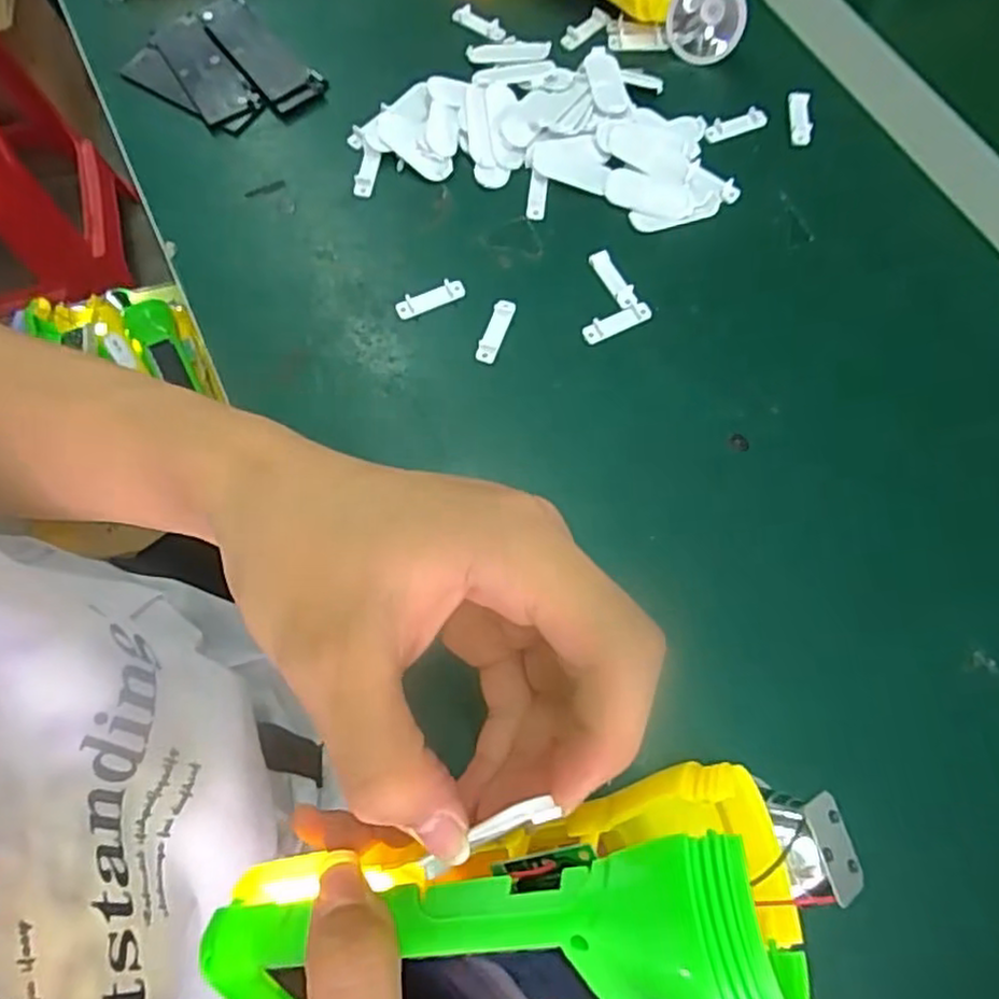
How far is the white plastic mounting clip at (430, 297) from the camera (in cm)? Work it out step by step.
Edge pixels: (395, 312), (463, 285)
True size ~ 3.8 cm
Apparent size = sqrt((463 - 395)**2 + (312 - 285)**2) = 73 px
Focal length ~ 720 px
Distance = focal length * true size / apparent size = 720 * 3.8 / 73 = 37.5 cm
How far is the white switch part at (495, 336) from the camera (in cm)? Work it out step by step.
Edge pixels: (508, 300), (481, 363)
True size ~ 3.5 cm
Apparent size = sqrt((508 - 481)**2 + (363 - 300)**2) = 69 px
Distance = focal length * true size / apparent size = 720 * 3.5 / 69 = 36.5 cm
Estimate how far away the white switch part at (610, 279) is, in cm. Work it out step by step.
Edge pixels: (594, 253), (632, 304)
True size ~ 3.3 cm
Apparent size = sqrt((632 - 594)**2 + (304 - 253)**2) = 64 px
Distance = focal length * true size / apparent size = 720 * 3.3 / 64 = 37.1 cm
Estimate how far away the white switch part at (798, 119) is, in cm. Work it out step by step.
Edge pixels: (798, 91), (802, 147)
True size ~ 3.2 cm
Apparent size = sqrt((802 - 798)**2 + (147 - 91)**2) = 56 px
Distance = focal length * true size / apparent size = 720 * 3.2 / 56 = 41.1 cm
